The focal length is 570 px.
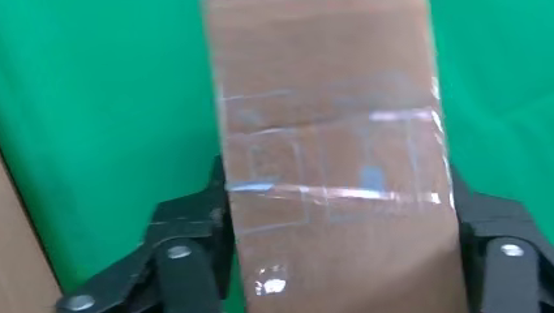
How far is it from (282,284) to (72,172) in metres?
0.259

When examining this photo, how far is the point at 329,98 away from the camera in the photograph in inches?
5.25

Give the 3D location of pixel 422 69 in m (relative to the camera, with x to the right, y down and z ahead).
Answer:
(0.035, -0.021, 0.134)

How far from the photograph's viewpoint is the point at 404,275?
0.131m

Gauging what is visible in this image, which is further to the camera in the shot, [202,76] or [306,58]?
[202,76]

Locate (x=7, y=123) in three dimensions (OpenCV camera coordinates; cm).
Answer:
(-16.5, -2.0, 35.2)

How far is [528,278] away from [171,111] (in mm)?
279

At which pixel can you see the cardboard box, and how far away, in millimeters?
[330,97], 133 millimeters

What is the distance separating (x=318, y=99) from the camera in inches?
5.25

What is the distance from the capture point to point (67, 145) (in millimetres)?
354

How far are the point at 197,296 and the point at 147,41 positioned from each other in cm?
27.6

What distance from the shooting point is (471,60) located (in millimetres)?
372

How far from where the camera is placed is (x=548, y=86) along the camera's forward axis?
14.83 inches

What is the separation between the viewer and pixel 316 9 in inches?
5.30

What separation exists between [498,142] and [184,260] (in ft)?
1.016

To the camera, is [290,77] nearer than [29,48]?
Yes

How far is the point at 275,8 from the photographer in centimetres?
13.5
